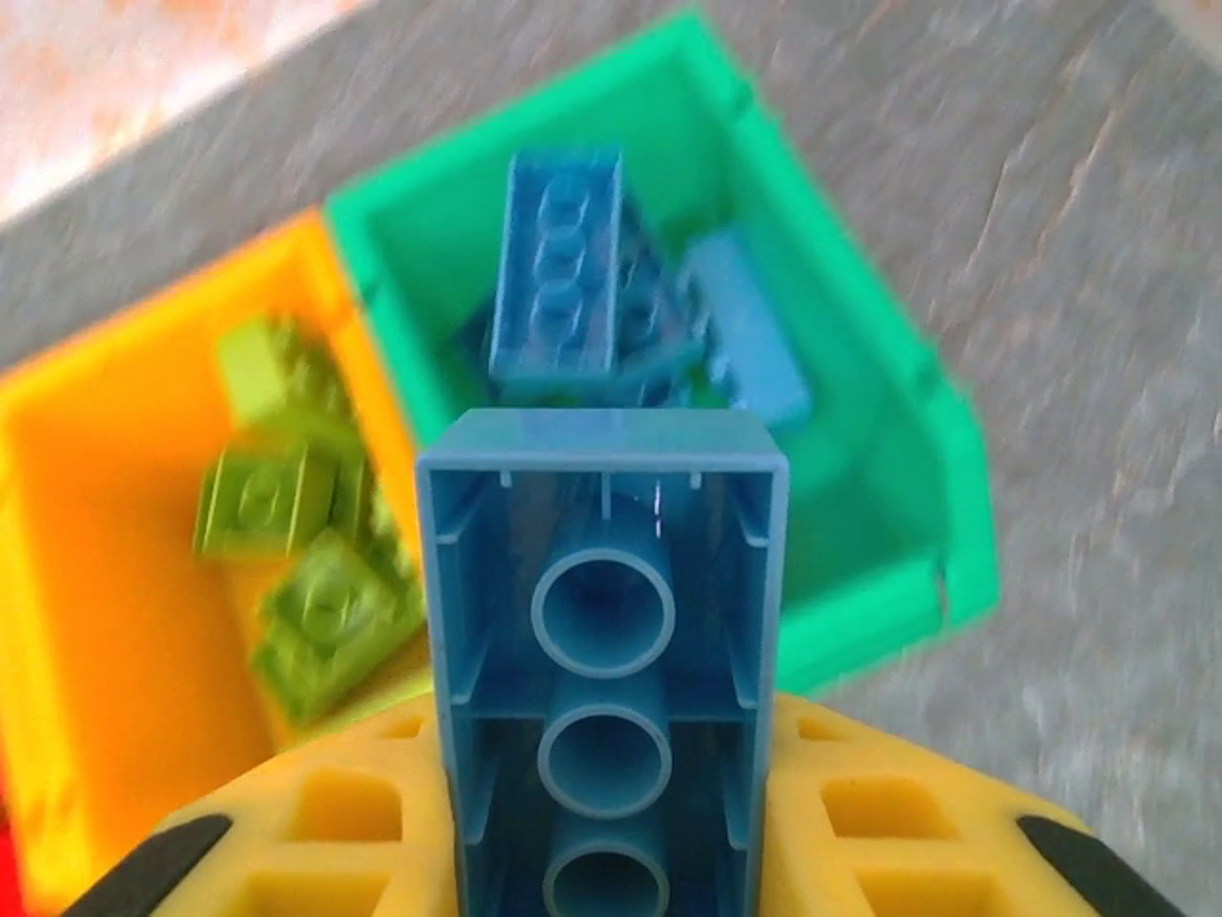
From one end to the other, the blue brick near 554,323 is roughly 7.0 cm.
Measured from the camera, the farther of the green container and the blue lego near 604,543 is the green container.
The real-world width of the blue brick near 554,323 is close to 3.1 cm.
